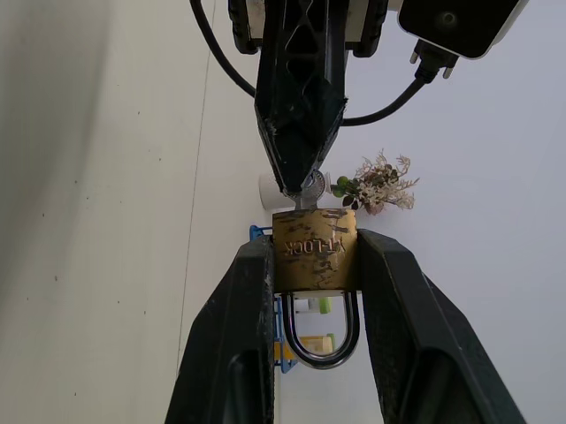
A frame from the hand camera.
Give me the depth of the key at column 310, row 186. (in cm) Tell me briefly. The camera is separated from the key at column 310, row 186 by 10.9 centimetres.
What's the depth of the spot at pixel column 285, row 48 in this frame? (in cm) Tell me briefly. The camera is separated from the spot at pixel column 285, row 48 by 10.5 centimetres.
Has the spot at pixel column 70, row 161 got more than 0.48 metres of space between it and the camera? No.
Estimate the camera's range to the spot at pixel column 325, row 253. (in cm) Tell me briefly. In camera coordinates, the spot at pixel column 325, row 253 has a depth of 9.4 centimetres.
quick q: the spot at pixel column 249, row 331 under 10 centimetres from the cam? Yes.
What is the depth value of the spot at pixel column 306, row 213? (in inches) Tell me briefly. The camera is separated from the spot at pixel column 306, row 213 by 3.8 inches.
